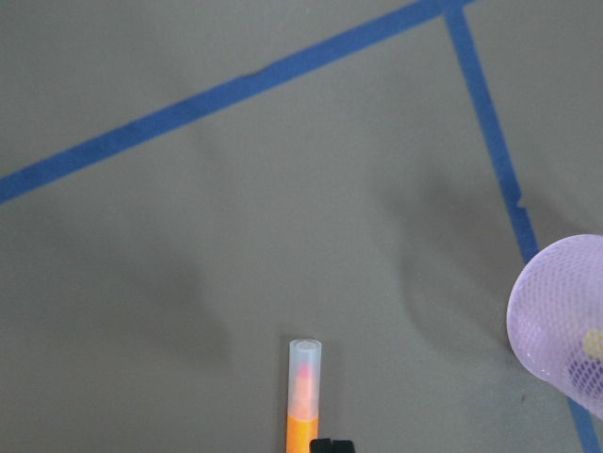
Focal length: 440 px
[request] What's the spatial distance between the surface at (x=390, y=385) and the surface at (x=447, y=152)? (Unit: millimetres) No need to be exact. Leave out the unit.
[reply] 122
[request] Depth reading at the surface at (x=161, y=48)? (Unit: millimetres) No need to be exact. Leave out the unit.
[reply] 193
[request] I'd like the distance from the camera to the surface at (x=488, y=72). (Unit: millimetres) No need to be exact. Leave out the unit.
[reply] 211
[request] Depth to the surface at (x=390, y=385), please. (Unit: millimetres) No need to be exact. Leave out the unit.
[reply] 228
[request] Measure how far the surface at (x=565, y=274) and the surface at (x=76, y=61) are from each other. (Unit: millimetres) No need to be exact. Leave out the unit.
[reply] 239
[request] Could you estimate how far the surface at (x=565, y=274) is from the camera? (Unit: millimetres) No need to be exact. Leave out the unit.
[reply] 201
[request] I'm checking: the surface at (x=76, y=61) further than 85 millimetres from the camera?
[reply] Yes
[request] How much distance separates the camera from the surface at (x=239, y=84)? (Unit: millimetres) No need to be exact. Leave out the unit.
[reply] 199
